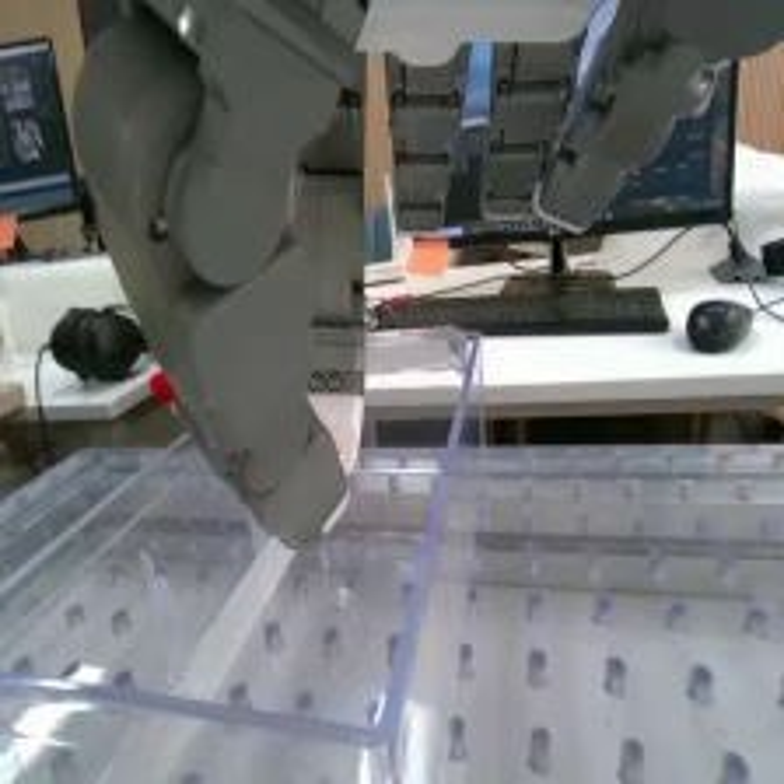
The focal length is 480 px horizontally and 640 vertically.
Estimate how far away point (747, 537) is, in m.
0.200
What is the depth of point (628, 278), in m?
0.915
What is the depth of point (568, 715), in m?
0.145
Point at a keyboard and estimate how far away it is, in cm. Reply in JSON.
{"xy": [603, 313], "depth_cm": 68.8}
